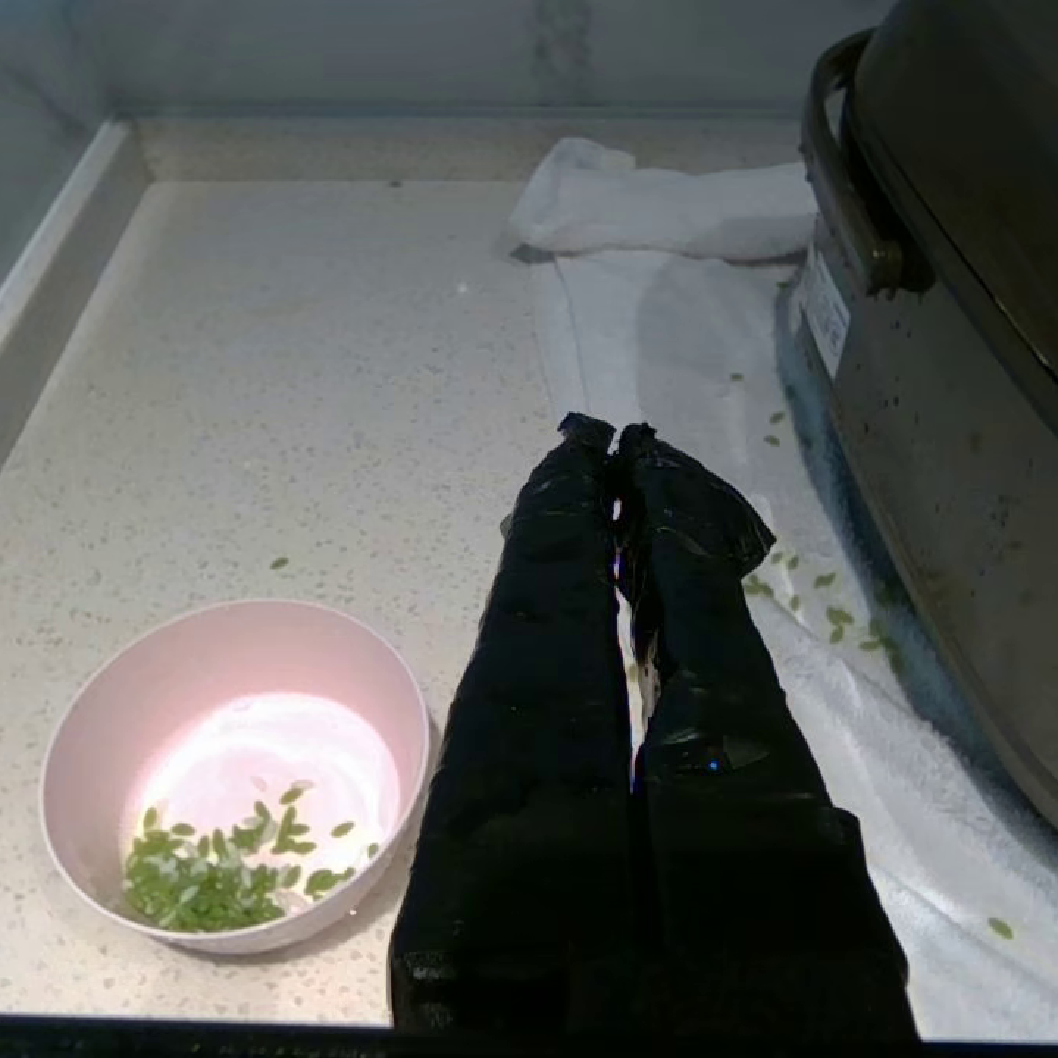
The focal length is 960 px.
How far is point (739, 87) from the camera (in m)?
0.62
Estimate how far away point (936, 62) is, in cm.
29.4
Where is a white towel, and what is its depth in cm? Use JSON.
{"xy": [688, 338], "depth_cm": 50.6}
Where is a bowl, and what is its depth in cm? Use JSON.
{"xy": [218, 691], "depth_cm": 34.6}
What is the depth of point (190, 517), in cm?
42.3
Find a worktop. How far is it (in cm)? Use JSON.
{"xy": [276, 382], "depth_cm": 48.7}
